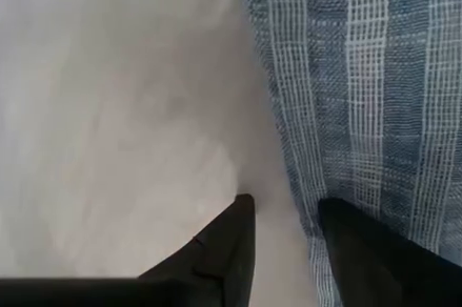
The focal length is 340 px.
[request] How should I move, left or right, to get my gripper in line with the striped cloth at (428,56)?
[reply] right
